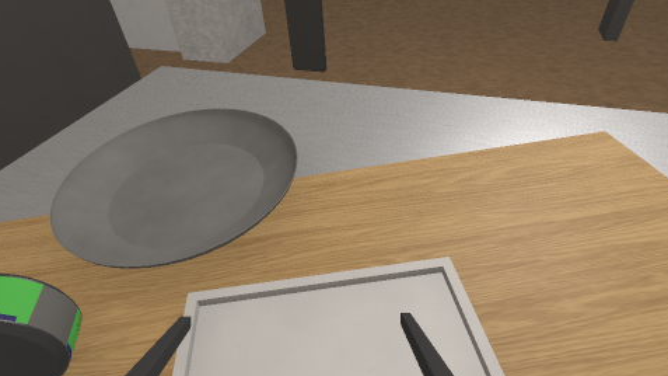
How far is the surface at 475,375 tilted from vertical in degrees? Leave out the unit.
90
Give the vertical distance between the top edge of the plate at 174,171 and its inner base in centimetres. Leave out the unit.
2.5
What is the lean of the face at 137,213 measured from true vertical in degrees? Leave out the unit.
90
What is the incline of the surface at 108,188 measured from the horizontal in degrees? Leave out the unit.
22
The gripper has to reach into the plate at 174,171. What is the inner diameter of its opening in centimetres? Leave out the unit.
22.2
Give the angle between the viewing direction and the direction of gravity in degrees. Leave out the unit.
48
